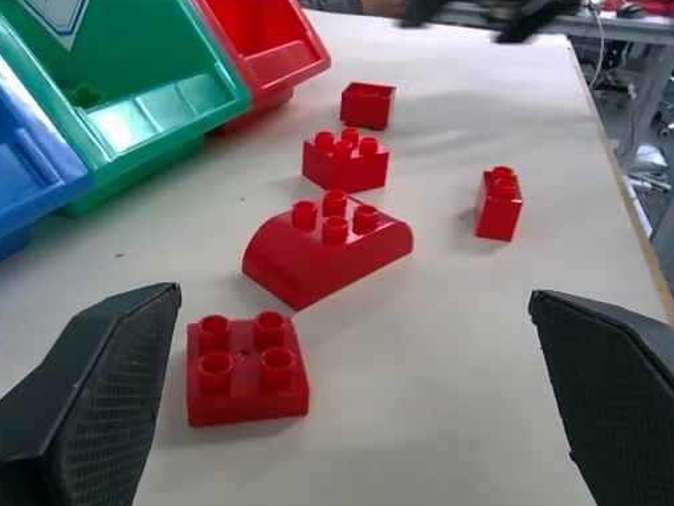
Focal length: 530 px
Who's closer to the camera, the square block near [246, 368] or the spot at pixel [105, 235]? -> the square block near [246, 368]
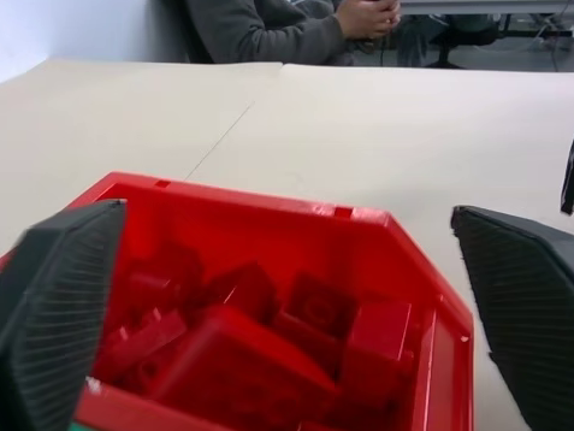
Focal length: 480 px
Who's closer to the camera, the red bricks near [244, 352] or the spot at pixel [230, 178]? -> the red bricks near [244, 352]
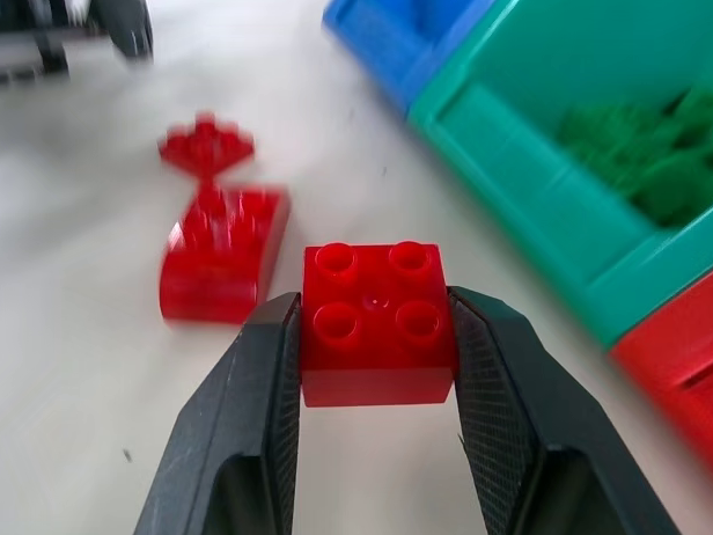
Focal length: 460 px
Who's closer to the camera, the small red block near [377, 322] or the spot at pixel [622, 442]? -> the spot at pixel [622, 442]
